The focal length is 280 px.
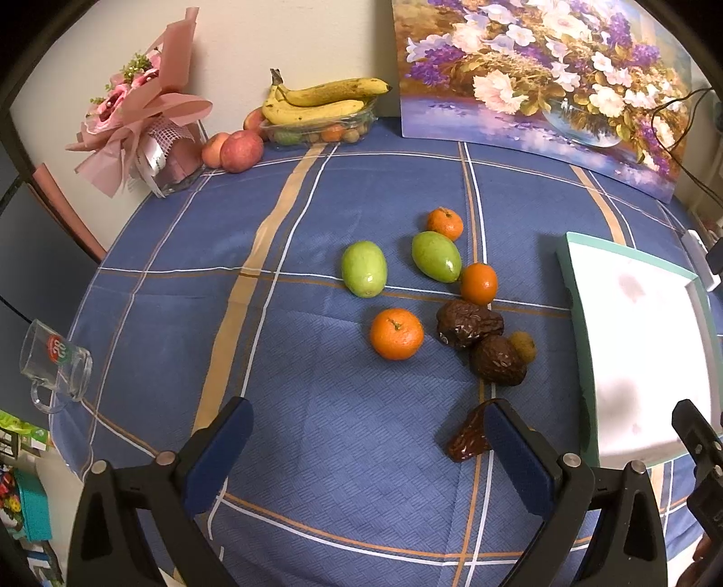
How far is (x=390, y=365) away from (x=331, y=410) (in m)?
0.056

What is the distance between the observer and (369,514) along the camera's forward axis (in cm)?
15.9

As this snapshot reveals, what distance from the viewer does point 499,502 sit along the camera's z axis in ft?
0.492

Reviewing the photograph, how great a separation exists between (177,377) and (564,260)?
0.398 m

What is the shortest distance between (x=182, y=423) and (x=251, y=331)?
4.43 inches

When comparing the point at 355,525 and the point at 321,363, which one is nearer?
the point at 355,525

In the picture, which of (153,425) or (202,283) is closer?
(153,425)

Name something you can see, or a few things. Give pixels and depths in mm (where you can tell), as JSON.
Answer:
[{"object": "glass mug", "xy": [53, 361]}, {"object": "small yellowish fruit", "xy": [523, 345], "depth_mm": 185}, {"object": "clear fruit box", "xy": [318, 136]}, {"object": "pink bouquet", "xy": [145, 117]}]

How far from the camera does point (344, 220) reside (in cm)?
28.8

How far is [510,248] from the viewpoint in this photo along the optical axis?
0.816 feet

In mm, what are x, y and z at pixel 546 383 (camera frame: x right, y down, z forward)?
(146, 53, 186)

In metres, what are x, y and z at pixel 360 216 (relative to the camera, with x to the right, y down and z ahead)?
(-0.005, -0.110, 0.287)

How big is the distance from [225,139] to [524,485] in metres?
0.551

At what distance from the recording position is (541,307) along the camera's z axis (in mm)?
217

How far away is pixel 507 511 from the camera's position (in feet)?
0.476

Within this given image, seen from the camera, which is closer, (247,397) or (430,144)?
(247,397)

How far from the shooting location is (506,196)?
28.2cm

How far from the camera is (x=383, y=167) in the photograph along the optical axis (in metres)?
0.329
